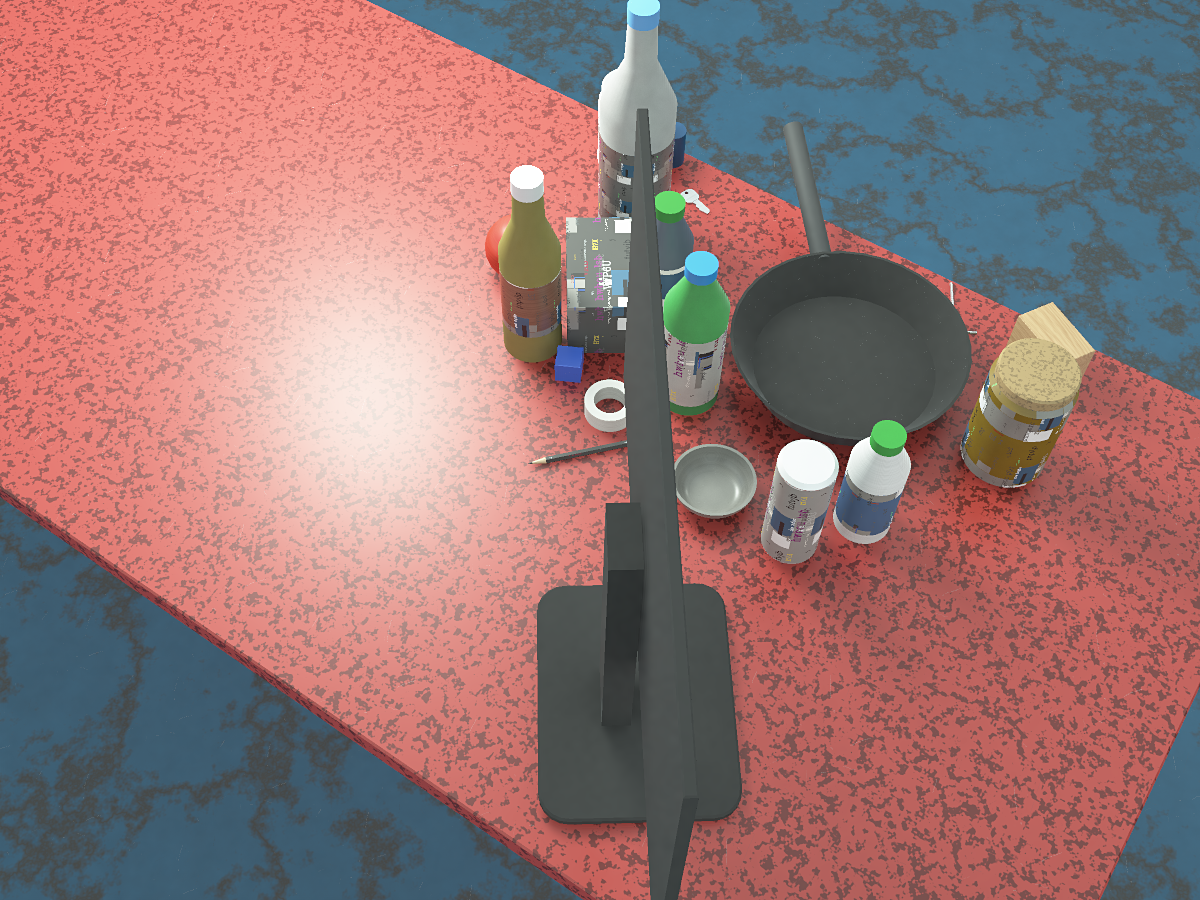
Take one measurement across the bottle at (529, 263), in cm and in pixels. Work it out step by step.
True size ≈ 5.8 cm
Edges: (499, 264), (560, 262)
Size in pixels = sqrt((560 - 499)^2 + (264 - 262)^2) = 61 px
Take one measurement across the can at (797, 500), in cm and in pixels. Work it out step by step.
True size ≈ 5.1 cm
Edges: (770, 493), (827, 509)
Size in pixels = sqrt((827 - 770)^2 + (509 - 493)^2) = 59 px
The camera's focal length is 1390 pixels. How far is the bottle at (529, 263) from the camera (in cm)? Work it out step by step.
Distance from the camera = focal length * true size / size in pixels = 1390 * 5.8 / 61 = 132.2 cm
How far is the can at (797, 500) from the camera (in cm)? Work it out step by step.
Distance from the camera = focal length * true size / size in pixels = 1390 * 5.1 / 59 = 120.2 cm
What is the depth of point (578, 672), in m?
1.22
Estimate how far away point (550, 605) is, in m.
1.25
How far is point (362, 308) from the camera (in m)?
1.46
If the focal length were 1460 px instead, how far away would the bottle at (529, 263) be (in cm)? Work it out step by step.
Distance from the camera = focal length * true size / size in pixels = 1460 * 5.8 / 61 = 138.8 cm
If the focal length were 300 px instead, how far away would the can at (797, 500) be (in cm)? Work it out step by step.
Distance from the camera = focal length * true size / size in pixels = 300 * 5.1 / 59 = 25.9 cm
